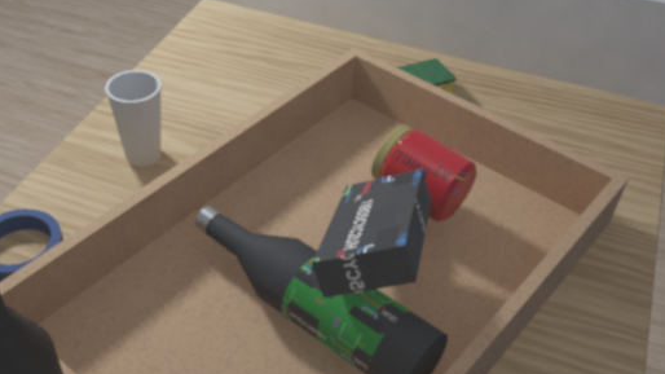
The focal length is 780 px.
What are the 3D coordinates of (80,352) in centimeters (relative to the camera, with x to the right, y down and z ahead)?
(-25.7, 16.9, 78.0)

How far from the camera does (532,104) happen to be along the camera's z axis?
3.738 feet

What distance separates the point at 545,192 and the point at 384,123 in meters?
0.235

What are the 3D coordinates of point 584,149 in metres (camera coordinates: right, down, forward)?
(0.338, -0.050, 1.070)

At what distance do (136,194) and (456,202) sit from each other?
1.193 feet

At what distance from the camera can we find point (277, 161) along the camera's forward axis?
1014 millimetres

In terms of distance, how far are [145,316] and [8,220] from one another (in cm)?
21.4

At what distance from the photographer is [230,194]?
963 millimetres

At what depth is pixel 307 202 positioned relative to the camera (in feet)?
3.151

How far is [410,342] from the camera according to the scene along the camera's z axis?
0.725 metres

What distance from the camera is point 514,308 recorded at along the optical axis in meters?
0.765

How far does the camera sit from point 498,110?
1124 mm

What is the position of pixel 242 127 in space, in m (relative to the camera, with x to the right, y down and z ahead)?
(-0.110, -0.073, 0.947)

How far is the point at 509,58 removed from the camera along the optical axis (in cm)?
119.4

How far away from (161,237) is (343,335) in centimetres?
27.5

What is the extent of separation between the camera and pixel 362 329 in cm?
74.0
